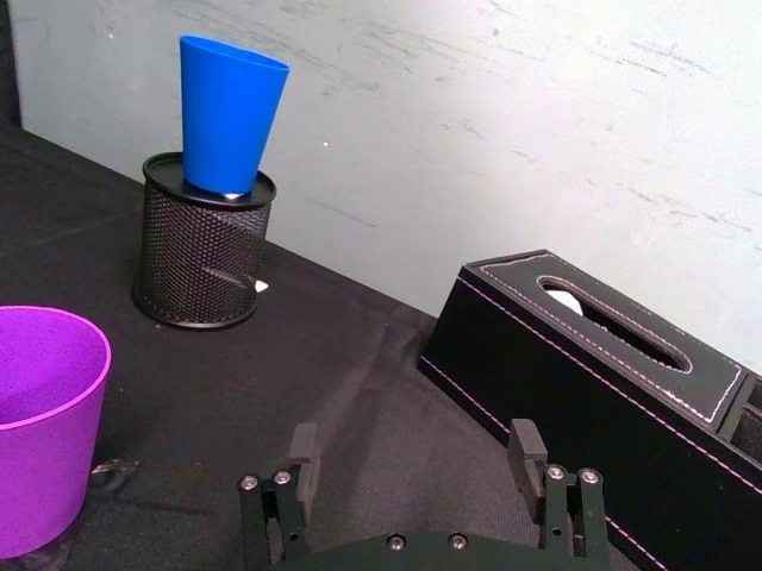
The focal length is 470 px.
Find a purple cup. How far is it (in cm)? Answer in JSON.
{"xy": [54, 351], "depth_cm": 18.8}
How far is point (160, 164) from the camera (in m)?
0.303
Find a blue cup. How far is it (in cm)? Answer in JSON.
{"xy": [233, 83], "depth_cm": 25.7}
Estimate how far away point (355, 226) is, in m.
0.734
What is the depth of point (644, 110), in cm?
54.1
